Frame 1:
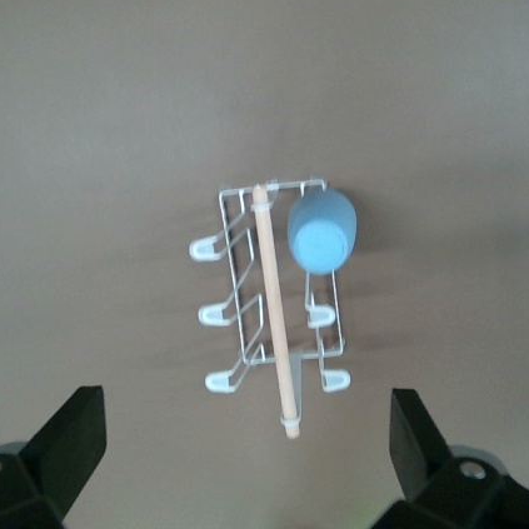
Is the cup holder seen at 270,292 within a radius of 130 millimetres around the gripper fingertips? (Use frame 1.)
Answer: no
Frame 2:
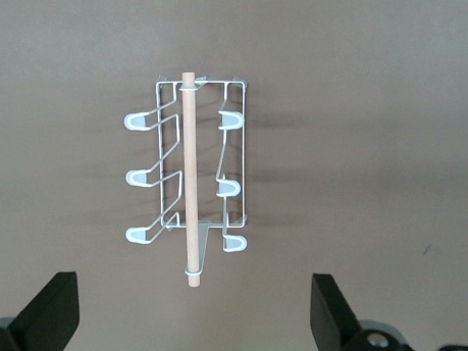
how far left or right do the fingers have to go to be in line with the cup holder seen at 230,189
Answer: right 23 millimetres
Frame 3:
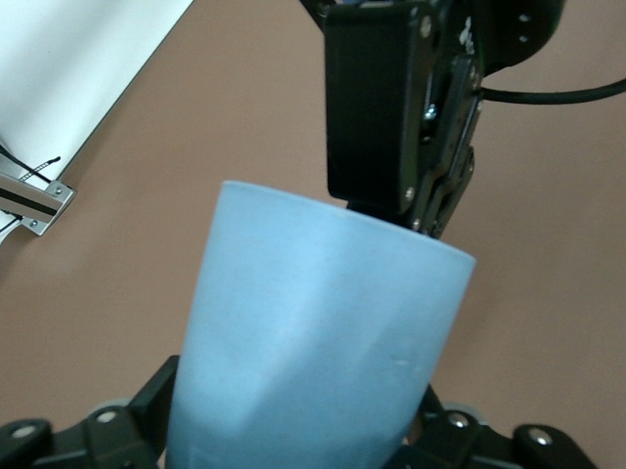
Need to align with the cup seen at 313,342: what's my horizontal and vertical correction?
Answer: right 10 millimetres / up 45 millimetres
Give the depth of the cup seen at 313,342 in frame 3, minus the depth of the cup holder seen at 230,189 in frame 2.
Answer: -374 millimetres
